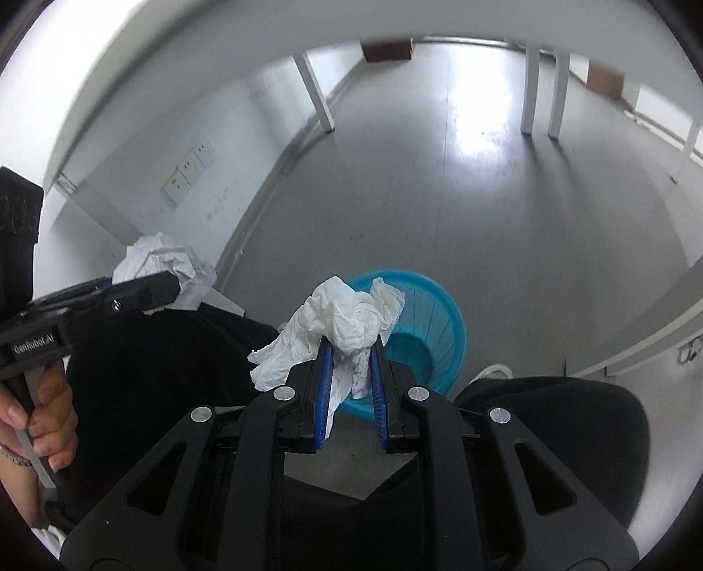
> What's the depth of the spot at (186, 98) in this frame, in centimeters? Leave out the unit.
60.3
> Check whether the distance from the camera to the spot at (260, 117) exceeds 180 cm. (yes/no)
No.
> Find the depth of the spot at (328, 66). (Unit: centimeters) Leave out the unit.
138.0
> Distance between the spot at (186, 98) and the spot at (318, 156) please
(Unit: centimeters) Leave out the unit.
68.8
